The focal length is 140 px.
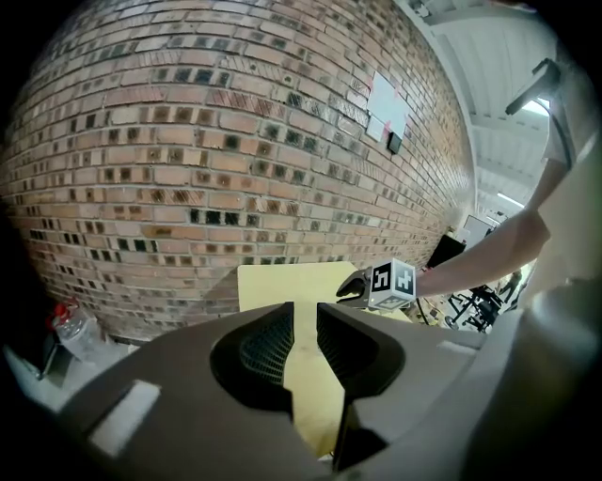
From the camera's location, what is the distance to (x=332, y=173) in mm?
518

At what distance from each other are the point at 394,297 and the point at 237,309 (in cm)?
72.3

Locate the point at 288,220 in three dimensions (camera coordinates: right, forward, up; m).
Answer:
(-0.055, 0.539, 0.062)

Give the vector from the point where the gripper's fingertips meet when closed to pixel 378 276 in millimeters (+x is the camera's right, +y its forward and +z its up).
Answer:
(139, 140, -25)

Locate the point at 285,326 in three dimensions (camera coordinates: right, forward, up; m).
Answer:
(-0.013, 0.094, -0.067)

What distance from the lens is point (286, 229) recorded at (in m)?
0.556

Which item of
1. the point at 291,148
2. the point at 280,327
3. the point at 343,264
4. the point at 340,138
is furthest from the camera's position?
the point at 343,264

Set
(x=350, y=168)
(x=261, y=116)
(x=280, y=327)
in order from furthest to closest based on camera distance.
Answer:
1. (x=350, y=168)
2. (x=261, y=116)
3. (x=280, y=327)

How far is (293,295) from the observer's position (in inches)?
18.78

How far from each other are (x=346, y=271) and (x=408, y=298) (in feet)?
1.663

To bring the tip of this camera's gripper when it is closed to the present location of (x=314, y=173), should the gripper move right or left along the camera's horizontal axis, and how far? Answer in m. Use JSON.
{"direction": "right", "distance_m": 0.036}

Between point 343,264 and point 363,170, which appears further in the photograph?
point 343,264

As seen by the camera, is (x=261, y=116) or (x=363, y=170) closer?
(x=261, y=116)

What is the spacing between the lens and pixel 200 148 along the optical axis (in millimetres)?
312

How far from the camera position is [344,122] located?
434 millimetres

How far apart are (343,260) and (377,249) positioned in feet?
1.019

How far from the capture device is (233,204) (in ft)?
1.405

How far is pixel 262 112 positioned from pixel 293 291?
0.597 m

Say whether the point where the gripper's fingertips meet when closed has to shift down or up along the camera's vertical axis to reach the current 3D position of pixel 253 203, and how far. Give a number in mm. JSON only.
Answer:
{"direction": "up", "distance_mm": 164}

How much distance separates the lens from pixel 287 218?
534mm

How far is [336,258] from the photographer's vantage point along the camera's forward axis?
0.775 meters

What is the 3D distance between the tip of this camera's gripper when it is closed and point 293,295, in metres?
0.402

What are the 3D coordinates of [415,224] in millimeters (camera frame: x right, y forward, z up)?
(974, 1035, 107)

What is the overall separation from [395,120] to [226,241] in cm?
93.5

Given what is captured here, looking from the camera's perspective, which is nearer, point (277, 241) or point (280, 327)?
point (280, 327)

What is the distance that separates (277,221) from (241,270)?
23.9 centimetres

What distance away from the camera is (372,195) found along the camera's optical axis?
66.4 centimetres
